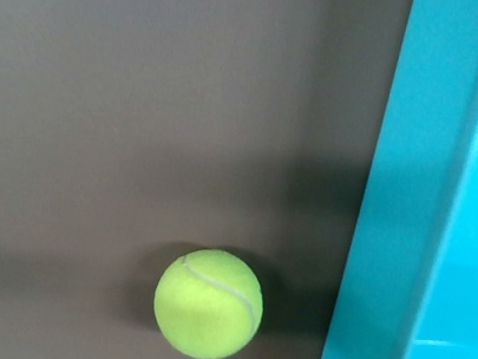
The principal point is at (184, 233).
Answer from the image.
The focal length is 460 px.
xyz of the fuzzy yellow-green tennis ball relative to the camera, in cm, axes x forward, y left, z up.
(25.8, -1.4, -3.7)
